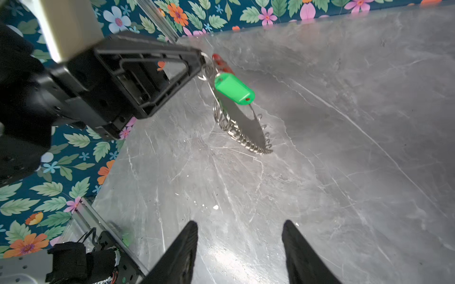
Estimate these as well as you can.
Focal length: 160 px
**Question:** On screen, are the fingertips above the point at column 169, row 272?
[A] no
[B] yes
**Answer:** B

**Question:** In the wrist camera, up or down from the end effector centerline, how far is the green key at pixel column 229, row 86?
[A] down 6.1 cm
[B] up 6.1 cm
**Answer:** B

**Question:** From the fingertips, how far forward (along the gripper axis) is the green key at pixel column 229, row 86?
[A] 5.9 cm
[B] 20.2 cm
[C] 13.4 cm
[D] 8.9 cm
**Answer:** D

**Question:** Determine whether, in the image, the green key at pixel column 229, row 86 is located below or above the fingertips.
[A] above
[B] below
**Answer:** A

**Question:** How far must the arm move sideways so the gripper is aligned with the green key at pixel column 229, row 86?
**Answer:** left 0.5 cm

